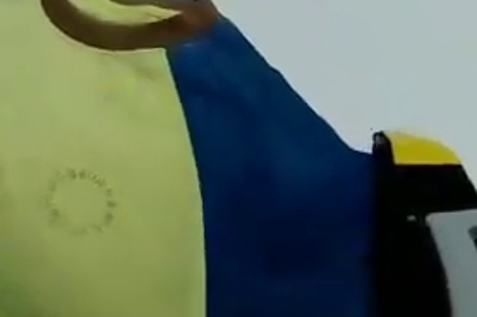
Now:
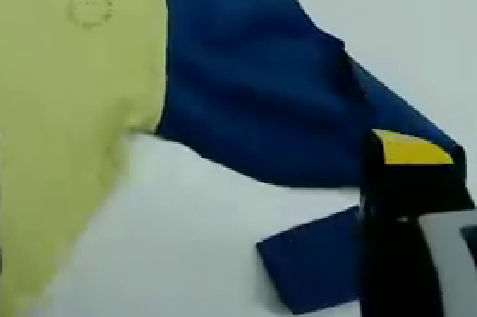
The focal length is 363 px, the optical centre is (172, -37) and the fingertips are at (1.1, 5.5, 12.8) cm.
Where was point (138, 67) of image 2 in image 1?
out of view
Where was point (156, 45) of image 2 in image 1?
[189, 282]
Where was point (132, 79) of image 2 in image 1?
out of view
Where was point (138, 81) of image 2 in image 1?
out of view
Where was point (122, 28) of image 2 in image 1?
[133, 242]
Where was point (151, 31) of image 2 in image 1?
[179, 253]
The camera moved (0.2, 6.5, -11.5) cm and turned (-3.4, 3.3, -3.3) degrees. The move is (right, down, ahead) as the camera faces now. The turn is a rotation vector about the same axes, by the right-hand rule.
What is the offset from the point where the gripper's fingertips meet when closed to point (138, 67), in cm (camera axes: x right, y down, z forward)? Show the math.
Same point in image 1: out of view, so can't triangulate
Depth ≈ 21.8 cm
Right of the camera ≈ -2.1 cm
Down from the camera ≈ 6.5 cm
From the fingertips = (right, down, depth) - fingertips = (-2.1, 6.5, 21.8) - (1.1, 5.5, 12.8) = (-3.2, 1.0, 9.0) cm
Between the fingers? no
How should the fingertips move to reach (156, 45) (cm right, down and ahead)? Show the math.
Same point in image 1: (189, 282)
Lens distortion: too large to triangulate
Depth ≈ 23.1 cm
Right of the camera = (x - centre x) · depth / focal length = (156 - 172) · 23.1 / 363 = -1.0 cm
Down from the camera = (y - centre y) · depth / focal length = (45 - (-37)) · 23.1 / 363 = 5.2 cm
From the fingertips = (right, down, depth) - fingertips = (-1.0, 5.2, 23.1) - (1.1, 5.5, 12.8) = (-2.1, -0.3, 10.3) cm
Between the fingers? no
